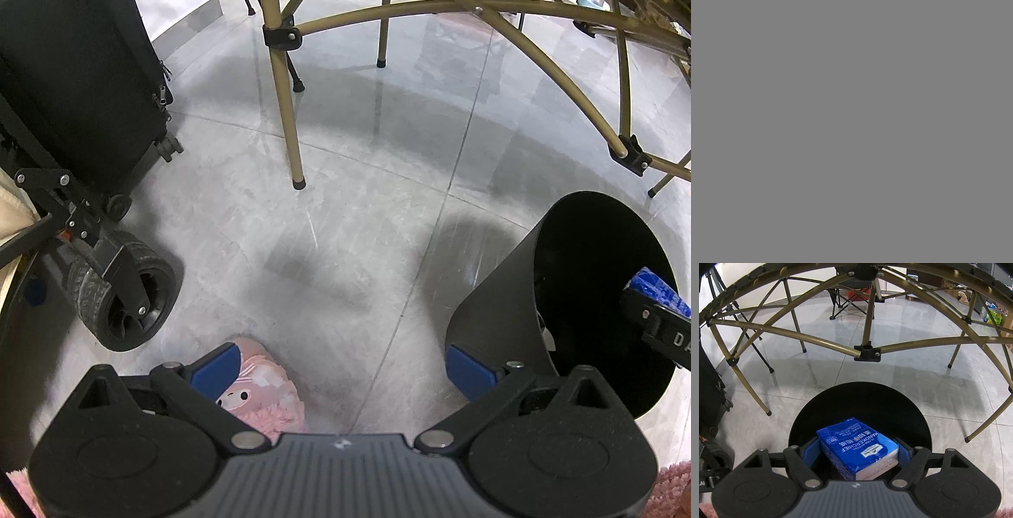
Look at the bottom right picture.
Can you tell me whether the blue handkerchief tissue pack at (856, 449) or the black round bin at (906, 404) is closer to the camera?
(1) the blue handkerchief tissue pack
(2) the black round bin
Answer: 1
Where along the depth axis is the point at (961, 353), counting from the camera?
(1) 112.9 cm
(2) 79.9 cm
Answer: 2
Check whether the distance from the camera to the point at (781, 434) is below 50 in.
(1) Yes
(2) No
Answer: 1
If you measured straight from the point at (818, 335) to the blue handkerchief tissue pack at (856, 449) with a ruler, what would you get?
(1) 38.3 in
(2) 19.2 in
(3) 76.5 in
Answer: 1
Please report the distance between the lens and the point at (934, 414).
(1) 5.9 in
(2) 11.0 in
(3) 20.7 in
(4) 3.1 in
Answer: 3
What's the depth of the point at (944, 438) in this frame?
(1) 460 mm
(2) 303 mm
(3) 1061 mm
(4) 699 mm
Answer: 1
